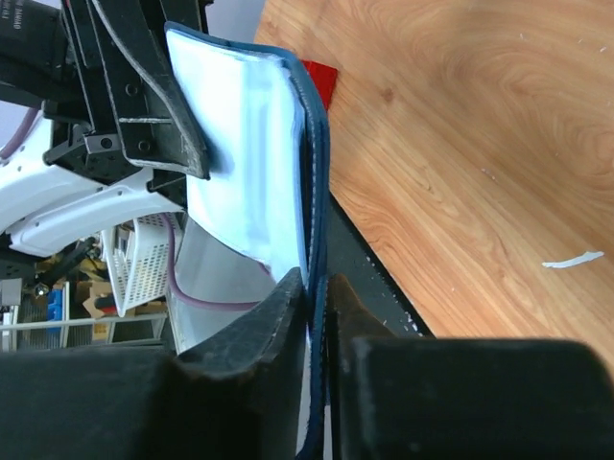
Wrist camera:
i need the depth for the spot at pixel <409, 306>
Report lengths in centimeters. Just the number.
32.8
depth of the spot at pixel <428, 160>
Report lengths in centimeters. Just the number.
31.5
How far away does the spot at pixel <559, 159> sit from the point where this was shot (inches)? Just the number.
9.0
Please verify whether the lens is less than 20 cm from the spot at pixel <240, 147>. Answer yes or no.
Yes
